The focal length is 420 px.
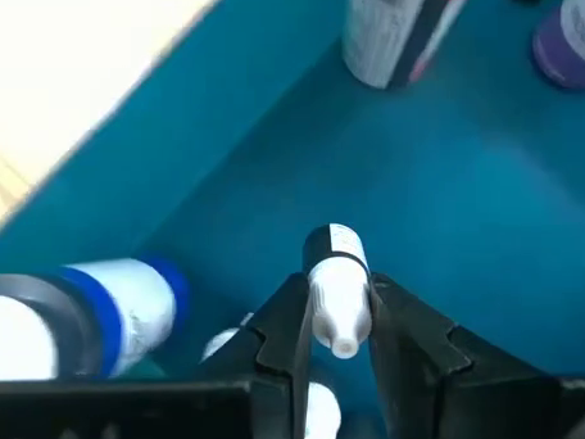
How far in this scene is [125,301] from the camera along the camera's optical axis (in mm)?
110

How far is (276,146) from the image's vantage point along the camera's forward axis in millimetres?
167

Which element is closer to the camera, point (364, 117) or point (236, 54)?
point (236, 54)

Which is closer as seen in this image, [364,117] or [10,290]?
[10,290]

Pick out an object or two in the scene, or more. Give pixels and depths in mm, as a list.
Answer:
- white cap (336,292): 106 mm
- bin (257,179): 167 mm

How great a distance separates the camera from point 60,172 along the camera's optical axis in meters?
0.102

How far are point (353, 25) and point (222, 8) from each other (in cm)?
4.6

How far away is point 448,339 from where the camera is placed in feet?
0.223

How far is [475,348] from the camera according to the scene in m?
0.065

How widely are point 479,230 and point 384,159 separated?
1.82 inches

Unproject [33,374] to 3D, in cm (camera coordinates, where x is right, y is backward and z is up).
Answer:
(-4.9, -7.9, -2.9)

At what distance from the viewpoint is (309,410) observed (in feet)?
0.411

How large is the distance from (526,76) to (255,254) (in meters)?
0.128

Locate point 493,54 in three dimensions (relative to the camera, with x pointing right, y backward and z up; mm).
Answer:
(80, -163, 65)

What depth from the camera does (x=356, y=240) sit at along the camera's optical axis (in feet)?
0.453

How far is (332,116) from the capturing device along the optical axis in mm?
166

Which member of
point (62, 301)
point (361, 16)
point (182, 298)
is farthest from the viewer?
point (182, 298)

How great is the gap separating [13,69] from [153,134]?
0.104 meters
